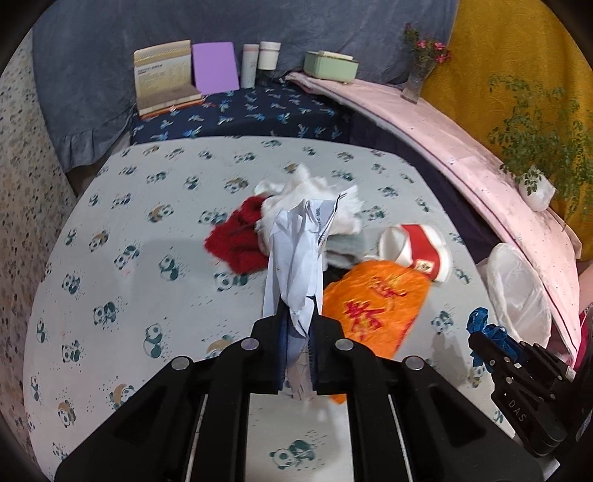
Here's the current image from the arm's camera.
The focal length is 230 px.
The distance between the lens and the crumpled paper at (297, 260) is 0.107 m.
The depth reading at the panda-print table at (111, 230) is 0.236 m.
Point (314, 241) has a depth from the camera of 0.113 m.
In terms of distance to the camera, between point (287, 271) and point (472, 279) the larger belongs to point (472, 279).
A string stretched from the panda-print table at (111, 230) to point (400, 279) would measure 0.356 m.
